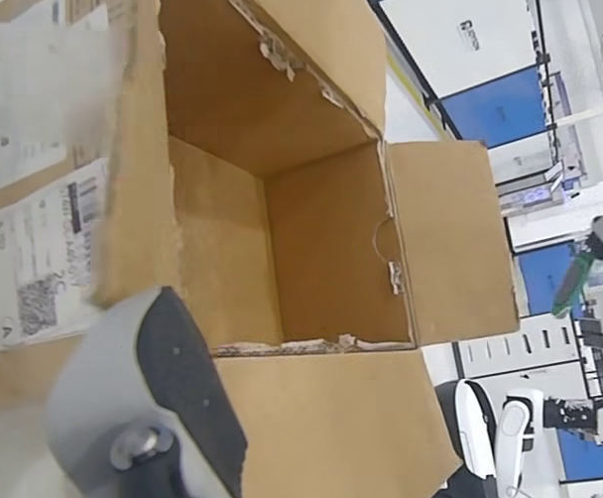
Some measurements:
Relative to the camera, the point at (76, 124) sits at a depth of 27.9cm.
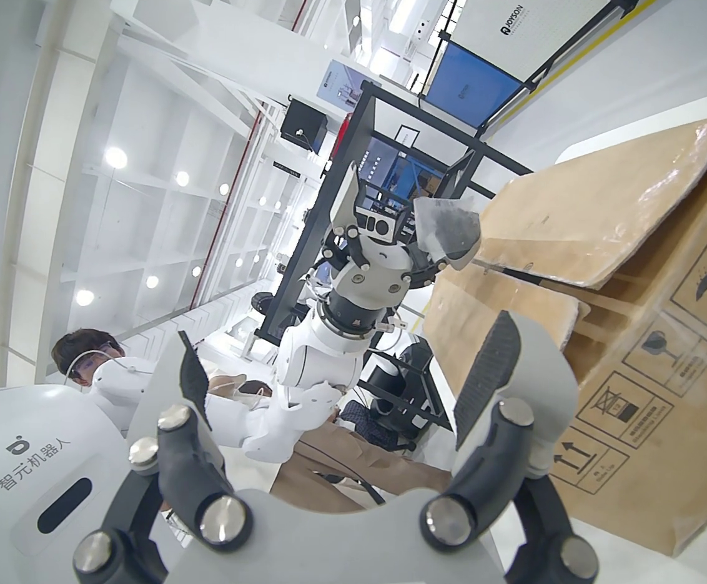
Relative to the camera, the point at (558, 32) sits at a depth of 228.2cm.
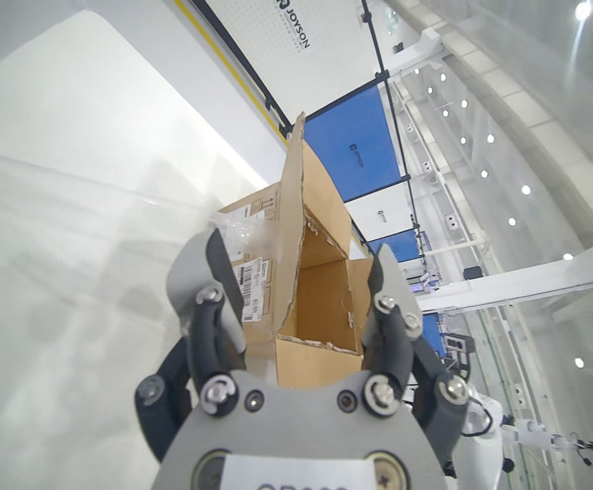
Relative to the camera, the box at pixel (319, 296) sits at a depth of 55.0cm.
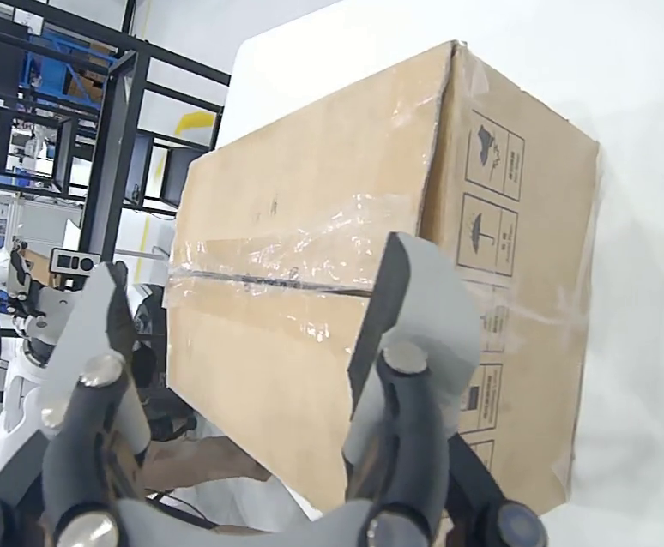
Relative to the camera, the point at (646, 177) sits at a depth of 26.9cm.
